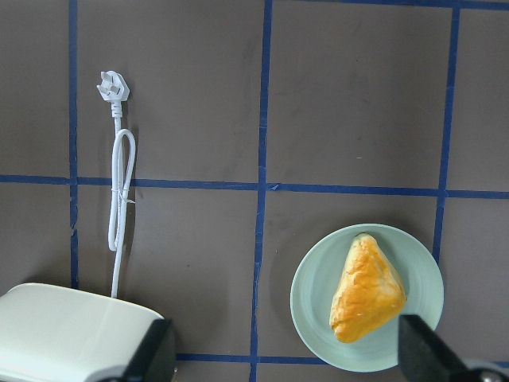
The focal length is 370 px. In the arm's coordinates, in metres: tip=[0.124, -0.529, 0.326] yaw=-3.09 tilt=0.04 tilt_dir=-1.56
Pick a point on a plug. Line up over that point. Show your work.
Plug: at (114, 89)
Spot straight below the gripper: (266, 222)
Error right in the image: about -0.186 m
Error up in the image: about 0.171 m
Image right, in the arm's axes = (cos(yaw), sin(yaw)) = (cos(-3.09), sin(-3.09)) = (-0.999, -0.052)
Image up, in the arm's axes = (-sin(yaw), cos(yaw)) = (0.052, -0.999)
Move = error right * image right + error up * image up = -0.186 * (-0.999, -0.052) + 0.171 * (0.052, -0.999) = (0.195, -0.161) m
Target = tip + move = (0.124, -0.529) + (0.195, -0.161) = (0.319, -0.690) m
Length of the move = sqrt(0.195^2 + (-0.161)^2) = 0.253 m
Already lined up (within 0.02 m)? 0.253 >= 0.02, so no
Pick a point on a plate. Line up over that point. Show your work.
Plate: at (374, 353)
Spot straight below the gripper: (266, 222)
Error right in the image: about 0.144 m
Error up in the image: about -0.181 m
Image right, in the arm's axes = (cos(yaw), sin(yaw)) = (cos(-3.09), sin(-3.09)) = (-0.999, -0.052)
Image up, in the arm's axes = (-sin(yaw), cos(yaw)) = (0.052, -0.999)
Move = error right * image right + error up * image up = 0.144 * (-0.999, -0.052) + (-0.181) * (0.052, -0.999) = (-0.153, 0.173) m
Target = tip + move = (0.124, -0.529) + (-0.153, 0.173) = (-0.029, -0.356) m
Length of the move = sqrt((-0.153)^2 + 0.173^2) = 0.231 m
Already lined up (within 0.02 m)? 0.231 >= 0.02, so no
